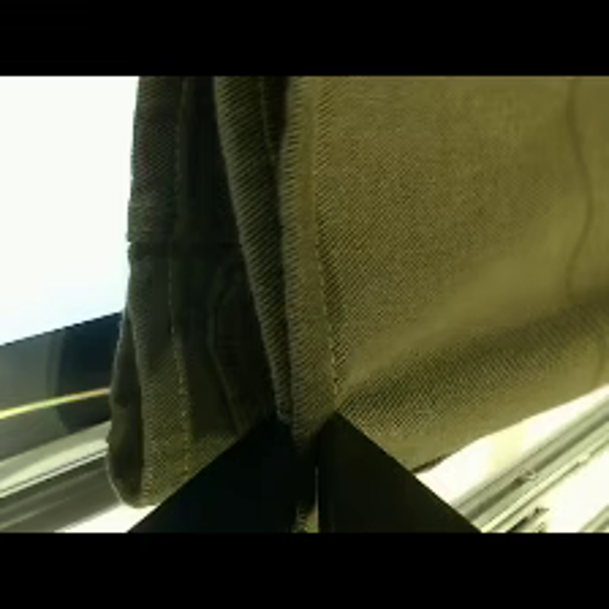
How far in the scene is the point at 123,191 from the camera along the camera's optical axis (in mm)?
179

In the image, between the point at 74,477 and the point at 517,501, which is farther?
the point at 517,501

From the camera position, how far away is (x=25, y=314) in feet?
0.572

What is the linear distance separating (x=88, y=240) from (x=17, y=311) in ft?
0.087

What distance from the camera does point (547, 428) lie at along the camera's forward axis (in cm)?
39.0

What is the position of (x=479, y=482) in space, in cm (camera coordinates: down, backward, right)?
(9.3, -36.2, 10.9)

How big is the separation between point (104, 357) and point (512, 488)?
28.4 centimetres

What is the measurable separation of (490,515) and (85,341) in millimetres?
282

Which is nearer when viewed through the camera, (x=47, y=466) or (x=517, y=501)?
(x=47, y=466)

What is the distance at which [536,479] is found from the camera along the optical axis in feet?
1.310

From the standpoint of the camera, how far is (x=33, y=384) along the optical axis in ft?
0.601

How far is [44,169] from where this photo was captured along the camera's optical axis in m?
0.165

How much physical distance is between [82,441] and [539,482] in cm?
31.0

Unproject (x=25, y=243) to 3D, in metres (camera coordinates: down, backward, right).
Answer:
(-0.019, -0.168, -0.067)

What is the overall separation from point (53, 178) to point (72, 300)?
0.112ft

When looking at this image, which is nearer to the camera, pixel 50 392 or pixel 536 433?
pixel 50 392

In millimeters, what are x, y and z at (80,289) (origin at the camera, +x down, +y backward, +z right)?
(-7, -181, -56)

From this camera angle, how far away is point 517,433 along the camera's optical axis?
0.367 metres

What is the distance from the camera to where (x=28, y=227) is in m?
0.167

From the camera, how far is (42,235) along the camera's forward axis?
0.558 feet

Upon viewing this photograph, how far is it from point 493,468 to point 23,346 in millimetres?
277
